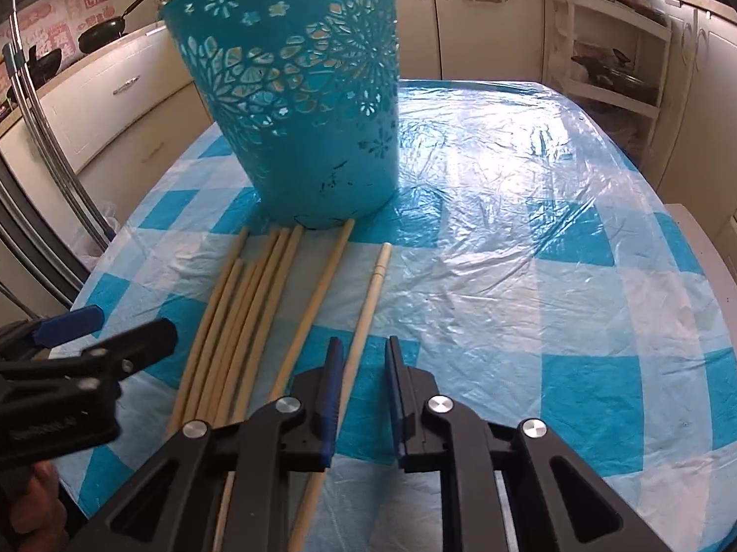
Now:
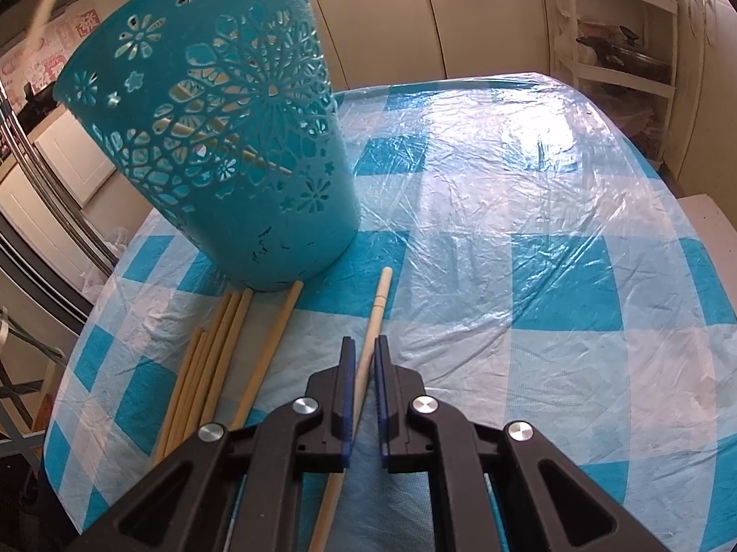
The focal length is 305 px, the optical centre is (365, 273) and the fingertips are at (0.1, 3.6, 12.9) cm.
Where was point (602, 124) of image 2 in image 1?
[592, 128]
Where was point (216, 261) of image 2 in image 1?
[270, 198]
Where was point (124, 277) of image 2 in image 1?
[141, 228]
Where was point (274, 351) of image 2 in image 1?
[333, 274]
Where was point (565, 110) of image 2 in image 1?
[561, 115]
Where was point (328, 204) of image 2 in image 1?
[387, 155]
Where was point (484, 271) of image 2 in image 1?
[508, 219]
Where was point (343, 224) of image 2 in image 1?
[391, 175]
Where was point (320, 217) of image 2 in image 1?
[380, 163]
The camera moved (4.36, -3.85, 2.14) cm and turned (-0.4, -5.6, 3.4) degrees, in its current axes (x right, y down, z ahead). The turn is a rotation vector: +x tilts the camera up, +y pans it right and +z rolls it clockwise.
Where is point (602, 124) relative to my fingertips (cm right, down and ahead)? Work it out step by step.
Match in image 1: (592, 128)
Lens distortion: too large to triangulate
Depth by eye ≈ 17.8 cm
Right of the camera ≈ 20.4 cm
Down from the camera ≈ -12.8 cm
From the fingertips = (right, down, depth) - fingertips = (20.4, -12.8, 17.8) - (0.1, 3.6, 12.9) = (20.3, -16.4, 4.9) cm
Between the fingers? no
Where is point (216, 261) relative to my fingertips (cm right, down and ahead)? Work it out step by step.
Match in image 1: (270, 198)
Lens distortion: too large to triangulate
Depth by eye ≈ 14.9 cm
Right of the camera ≈ -8.0 cm
Down from the camera ≈ -0.6 cm
From the fingertips = (right, down, depth) - fingertips = (-8.0, -0.6, 14.9) - (0.1, 3.6, 12.9) = (-8.1, -4.2, 2.0) cm
Between the fingers? no
